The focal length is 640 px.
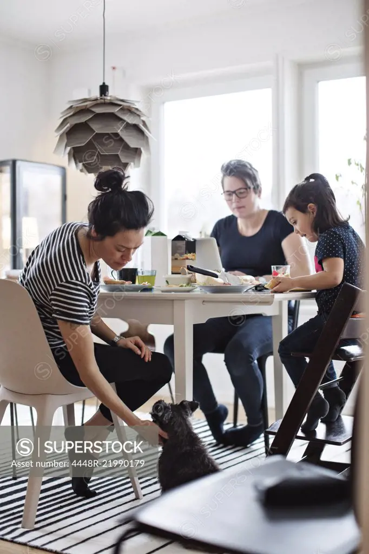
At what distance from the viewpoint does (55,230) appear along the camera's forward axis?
2080mm

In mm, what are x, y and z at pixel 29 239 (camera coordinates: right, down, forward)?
(-1075, -263, 4410)

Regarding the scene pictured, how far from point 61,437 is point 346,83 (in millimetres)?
2673

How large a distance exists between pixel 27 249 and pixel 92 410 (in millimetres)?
1321

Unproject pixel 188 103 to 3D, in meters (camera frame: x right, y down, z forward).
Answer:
(0.03, -1.24, 4.54)

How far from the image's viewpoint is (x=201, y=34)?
168 inches

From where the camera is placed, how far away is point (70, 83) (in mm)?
4863

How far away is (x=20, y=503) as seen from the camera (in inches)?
88.0

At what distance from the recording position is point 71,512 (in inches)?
84.3

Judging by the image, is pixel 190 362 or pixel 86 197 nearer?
pixel 190 362

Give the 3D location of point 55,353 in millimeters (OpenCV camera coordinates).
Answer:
(-415, 245, 2047)

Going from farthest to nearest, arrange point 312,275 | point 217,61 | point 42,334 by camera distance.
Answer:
1. point 217,61
2. point 312,275
3. point 42,334

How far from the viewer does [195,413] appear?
3.81m

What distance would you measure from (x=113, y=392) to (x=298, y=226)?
1090 millimetres

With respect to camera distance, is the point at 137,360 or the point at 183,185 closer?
the point at 137,360

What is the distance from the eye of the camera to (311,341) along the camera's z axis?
229 centimetres

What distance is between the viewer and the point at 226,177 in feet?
10.7

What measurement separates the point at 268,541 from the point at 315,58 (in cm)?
352

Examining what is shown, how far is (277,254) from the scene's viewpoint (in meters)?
3.17

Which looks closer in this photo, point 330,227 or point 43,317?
point 43,317

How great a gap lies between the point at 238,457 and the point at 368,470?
7.58 ft

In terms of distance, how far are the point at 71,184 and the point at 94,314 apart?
271cm

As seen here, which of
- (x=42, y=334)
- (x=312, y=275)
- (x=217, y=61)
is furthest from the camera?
(x=217, y=61)
